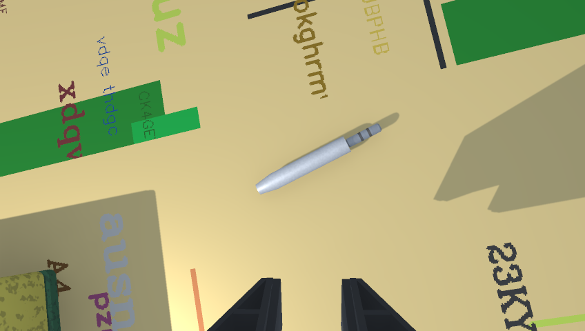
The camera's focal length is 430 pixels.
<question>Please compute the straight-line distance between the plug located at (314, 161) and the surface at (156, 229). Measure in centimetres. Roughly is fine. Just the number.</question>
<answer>7</answer>
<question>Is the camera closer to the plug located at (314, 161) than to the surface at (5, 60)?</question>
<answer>yes</answer>
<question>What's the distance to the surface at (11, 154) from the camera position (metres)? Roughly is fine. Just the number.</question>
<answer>0.20</answer>
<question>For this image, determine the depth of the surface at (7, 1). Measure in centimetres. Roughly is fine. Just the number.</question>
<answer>21</answer>
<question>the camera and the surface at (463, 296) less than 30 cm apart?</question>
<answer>yes</answer>
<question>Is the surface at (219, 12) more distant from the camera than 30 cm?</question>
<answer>no</answer>
